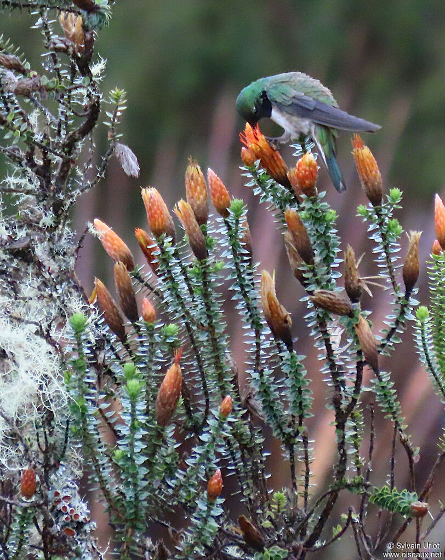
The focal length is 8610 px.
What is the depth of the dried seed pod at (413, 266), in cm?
494.2
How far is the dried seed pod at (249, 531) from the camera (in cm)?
490.9
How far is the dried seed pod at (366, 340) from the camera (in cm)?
490.9
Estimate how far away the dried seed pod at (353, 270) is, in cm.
490.8
